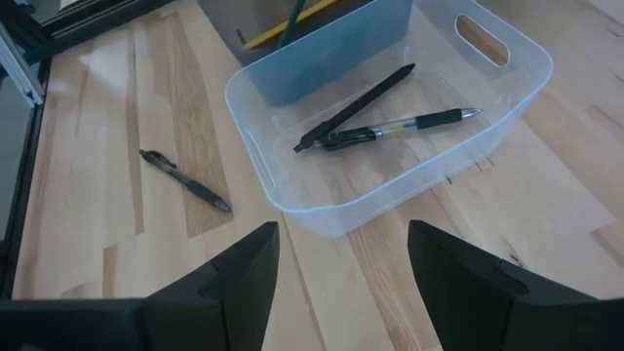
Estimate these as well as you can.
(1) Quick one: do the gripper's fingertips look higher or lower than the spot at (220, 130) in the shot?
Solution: lower
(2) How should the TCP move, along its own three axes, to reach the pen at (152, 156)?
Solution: left by 180 millimetres, down by 40 millimetres and forward by 222 millimetres
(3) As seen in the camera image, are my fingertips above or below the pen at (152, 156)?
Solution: below
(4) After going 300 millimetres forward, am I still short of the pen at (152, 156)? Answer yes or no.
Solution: no
